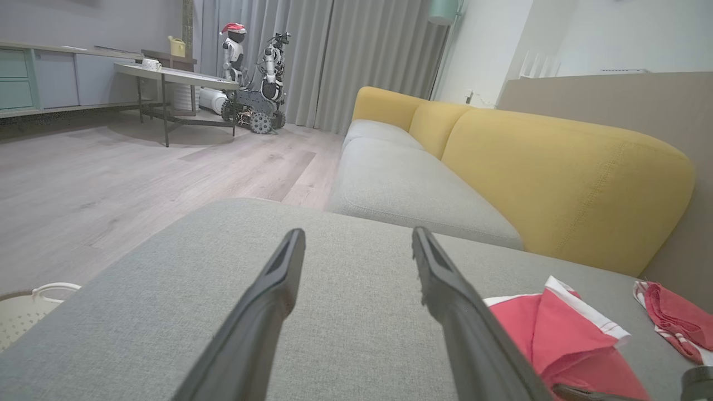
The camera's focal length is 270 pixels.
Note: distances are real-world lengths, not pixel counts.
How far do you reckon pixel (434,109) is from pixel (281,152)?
roughly 1.25 metres

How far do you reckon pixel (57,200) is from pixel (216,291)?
roughly 1.21 metres

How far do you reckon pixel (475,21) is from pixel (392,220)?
roughly 2.67 metres

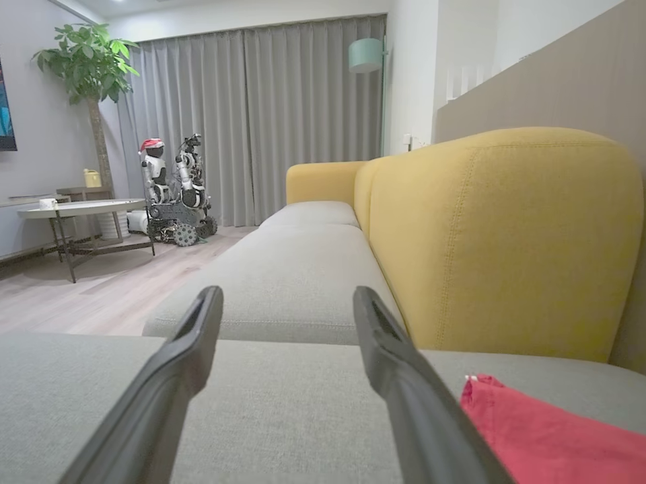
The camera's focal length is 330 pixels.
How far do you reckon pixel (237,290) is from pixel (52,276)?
roughly 2.00 metres

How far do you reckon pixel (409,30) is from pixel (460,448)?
roughly 2.70 metres

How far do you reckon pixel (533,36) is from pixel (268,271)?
roughly 1.38 metres

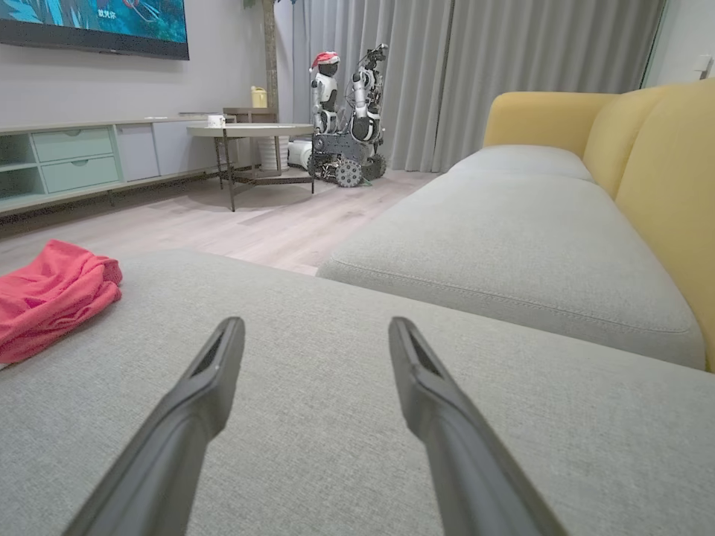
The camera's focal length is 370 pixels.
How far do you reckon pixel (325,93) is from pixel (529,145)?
roughly 1.88 metres

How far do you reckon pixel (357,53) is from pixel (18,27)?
roughly 2.67 metres

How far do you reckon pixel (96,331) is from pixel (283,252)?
roughly 1.25 metres

